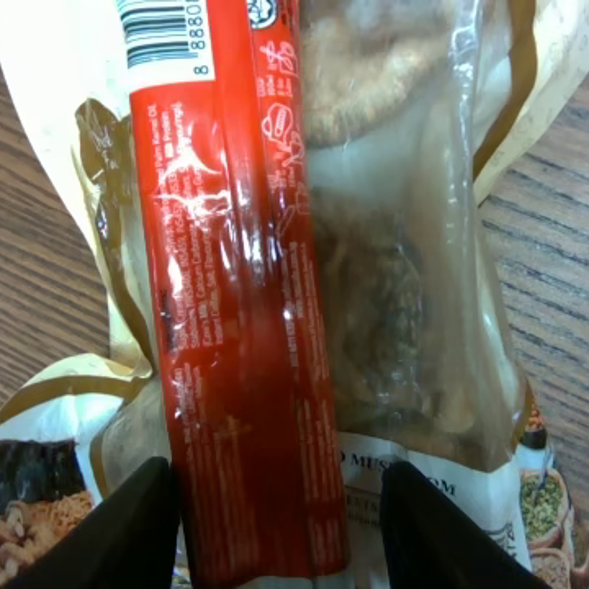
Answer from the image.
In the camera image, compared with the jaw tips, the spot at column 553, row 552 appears lower.
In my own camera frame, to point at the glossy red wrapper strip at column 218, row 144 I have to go up.
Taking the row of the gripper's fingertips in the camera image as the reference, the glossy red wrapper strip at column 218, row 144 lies above it.
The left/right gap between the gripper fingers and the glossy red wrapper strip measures 0.4 inches to the left.
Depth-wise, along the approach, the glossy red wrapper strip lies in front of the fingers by 0.7 inches.
